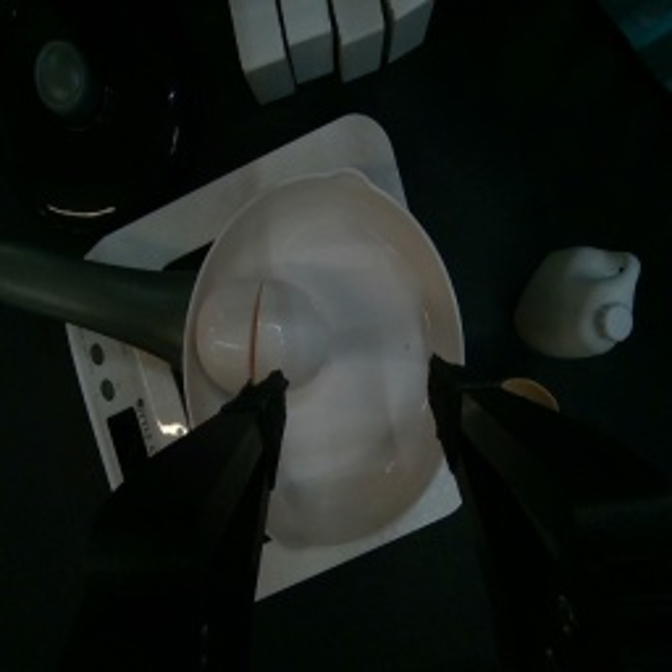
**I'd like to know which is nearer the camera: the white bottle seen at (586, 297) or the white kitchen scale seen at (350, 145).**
the white bottle

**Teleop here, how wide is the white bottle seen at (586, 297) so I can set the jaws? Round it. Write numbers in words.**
five centimetres

